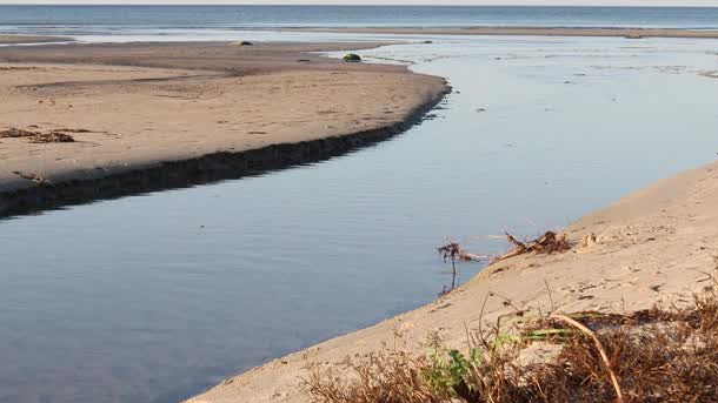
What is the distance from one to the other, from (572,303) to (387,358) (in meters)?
2.41

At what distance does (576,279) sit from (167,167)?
861 cm

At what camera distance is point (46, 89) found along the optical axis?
29.7 m

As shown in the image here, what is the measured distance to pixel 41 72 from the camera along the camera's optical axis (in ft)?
121

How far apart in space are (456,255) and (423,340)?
4744mm

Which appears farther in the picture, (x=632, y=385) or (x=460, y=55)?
(x=460, y=55)

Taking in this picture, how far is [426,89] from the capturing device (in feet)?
106

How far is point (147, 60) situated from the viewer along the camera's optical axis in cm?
4598

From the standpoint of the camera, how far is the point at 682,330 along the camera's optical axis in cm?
582

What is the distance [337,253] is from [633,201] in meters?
4.24

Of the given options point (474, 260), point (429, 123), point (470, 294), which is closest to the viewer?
point (470, 294)

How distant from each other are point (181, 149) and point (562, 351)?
13.8 meters

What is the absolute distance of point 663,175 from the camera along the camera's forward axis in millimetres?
19067

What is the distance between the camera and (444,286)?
38.1 feet

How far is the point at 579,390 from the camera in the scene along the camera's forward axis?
5.27 metres

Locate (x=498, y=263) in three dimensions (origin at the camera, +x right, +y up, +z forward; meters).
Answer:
(1.29, -0.58, 11.91)

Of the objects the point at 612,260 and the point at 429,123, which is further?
the point at 429,123

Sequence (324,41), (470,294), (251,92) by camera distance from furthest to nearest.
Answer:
(324,41), (251,92), (470,294)

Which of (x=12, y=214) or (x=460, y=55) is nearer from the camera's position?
(x=12, y=214)

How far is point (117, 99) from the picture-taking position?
27.4 metres

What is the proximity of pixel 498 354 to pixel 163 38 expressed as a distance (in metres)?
71.6

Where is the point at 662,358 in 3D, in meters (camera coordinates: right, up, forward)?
(1.23, -0.64, 5.32)

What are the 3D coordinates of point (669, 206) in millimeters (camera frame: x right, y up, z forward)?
(3472, -38, 14510)
